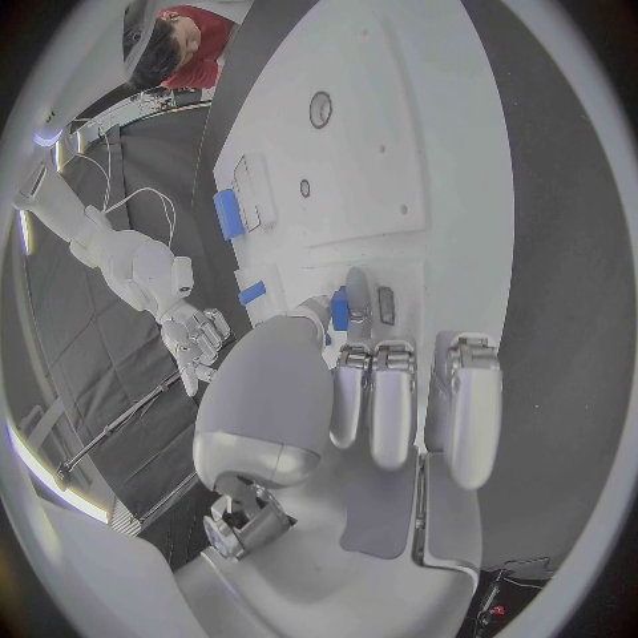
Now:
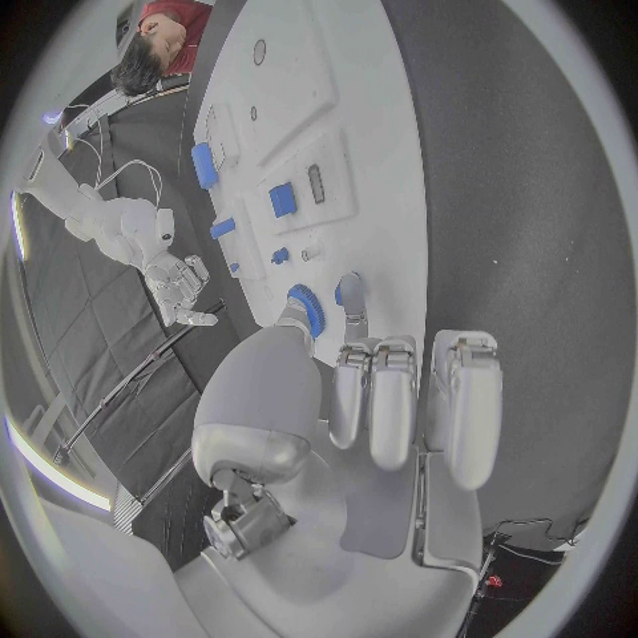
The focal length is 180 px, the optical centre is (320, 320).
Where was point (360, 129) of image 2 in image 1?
[449, 271]
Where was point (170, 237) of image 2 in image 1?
[188, 289]
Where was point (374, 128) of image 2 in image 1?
[464, 276]
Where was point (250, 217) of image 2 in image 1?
[284, 287]
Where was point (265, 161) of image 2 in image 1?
[314, 245]
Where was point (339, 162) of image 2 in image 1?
[419, 297]
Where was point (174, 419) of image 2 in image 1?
[179, 443]
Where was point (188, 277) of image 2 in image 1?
[208, 333]
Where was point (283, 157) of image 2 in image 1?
[340, 251]
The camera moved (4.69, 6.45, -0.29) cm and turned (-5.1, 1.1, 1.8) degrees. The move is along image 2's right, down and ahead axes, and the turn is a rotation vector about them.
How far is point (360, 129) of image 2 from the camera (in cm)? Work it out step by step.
Match in image 1: (449, 271)
Lens distortion: too large to triangulate
Depth: about 9.0 cm
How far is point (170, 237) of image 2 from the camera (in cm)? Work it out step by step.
Match in image 1: (188, 289)
Lens distortion: too large to triangulate
Depth: about 25.6 cm
